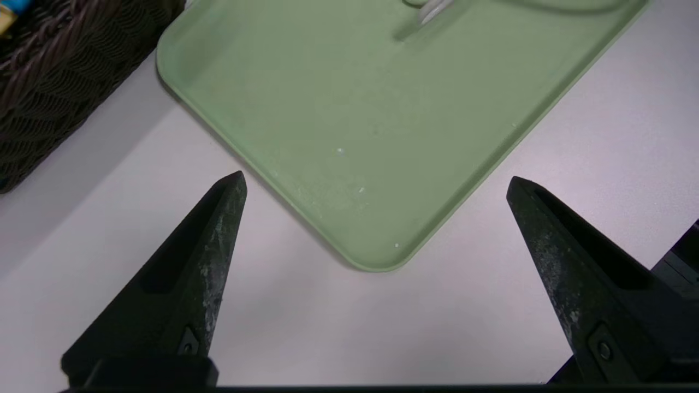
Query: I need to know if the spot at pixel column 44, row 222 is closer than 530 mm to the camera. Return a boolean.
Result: True
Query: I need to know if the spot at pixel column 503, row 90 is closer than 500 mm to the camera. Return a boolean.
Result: True
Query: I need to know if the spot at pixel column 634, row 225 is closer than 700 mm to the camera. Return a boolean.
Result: True
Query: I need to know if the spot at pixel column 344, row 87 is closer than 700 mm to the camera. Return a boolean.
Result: True
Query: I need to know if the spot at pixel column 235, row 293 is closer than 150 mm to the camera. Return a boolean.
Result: False
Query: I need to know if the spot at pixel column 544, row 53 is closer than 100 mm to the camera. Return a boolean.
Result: False
